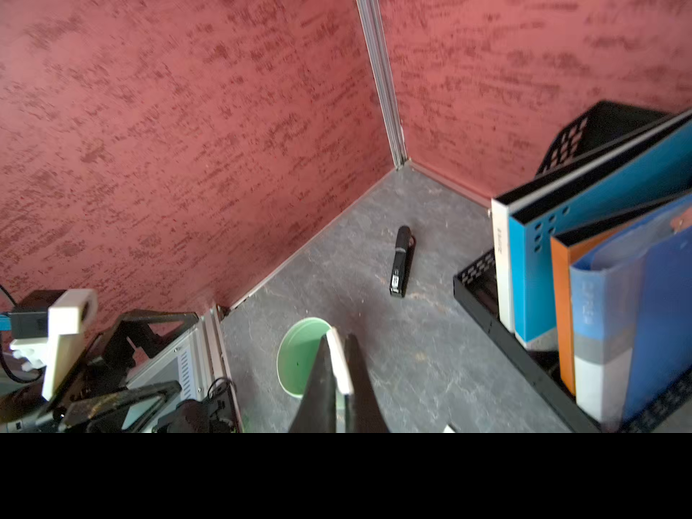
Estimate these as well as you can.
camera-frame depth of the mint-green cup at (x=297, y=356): 41.9 cm.
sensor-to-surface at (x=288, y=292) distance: 65.2 cm.
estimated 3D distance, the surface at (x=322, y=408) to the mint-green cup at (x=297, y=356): 40.7 cm.
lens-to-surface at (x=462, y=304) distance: 47.7 cm.
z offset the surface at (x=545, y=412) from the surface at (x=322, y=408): 30.1 cm.
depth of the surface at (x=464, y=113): 53.4 cm.
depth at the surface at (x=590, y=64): 32.0 cm.
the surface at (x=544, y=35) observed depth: 34.1 cm.
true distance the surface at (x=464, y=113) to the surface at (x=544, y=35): 19.6 cm.
